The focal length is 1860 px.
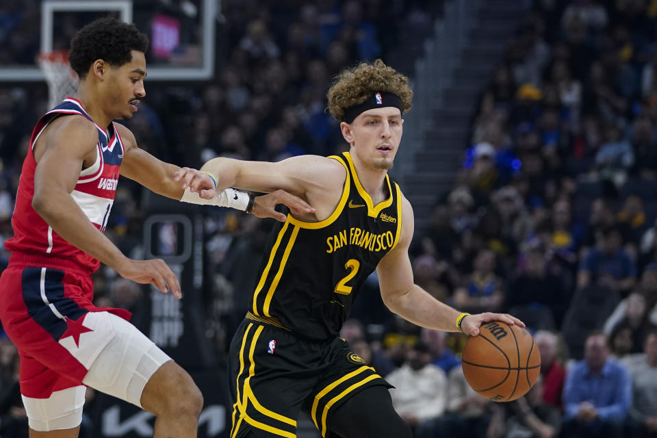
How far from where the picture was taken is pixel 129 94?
27.4ft

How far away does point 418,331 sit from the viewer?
20.5 meters

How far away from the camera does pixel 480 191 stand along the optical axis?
83.1 feet

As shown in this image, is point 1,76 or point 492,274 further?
point 492,274

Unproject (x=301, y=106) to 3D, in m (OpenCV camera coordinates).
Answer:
(-0.45, -1.88, 31.17)

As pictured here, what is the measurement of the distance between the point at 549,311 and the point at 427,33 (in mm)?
13840

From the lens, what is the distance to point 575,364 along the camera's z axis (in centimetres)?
1748

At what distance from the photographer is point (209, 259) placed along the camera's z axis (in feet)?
66.4

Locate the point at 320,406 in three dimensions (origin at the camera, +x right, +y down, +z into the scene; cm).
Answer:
(-4, 91, 904)

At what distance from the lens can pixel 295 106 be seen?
31469mm

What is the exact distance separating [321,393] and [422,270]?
12787 millimetres

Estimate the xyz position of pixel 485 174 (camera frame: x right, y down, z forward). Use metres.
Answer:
(2.16, -0.61, 25.58)

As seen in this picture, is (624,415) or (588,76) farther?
(588,76)

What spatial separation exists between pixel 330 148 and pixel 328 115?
148 cm

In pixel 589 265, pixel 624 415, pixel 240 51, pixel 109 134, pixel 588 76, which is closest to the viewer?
pixel 109 134

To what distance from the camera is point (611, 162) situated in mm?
24297

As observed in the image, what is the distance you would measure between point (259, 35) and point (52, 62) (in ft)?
57.4

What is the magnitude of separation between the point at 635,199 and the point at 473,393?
532 cm

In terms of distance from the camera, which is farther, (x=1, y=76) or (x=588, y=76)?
(x=588, y=76)

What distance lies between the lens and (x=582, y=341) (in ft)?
67.2

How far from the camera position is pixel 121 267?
7320 mm

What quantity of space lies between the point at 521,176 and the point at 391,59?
865 cm

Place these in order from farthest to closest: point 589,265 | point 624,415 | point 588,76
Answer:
point 588,76
point 589,265
point 624,415
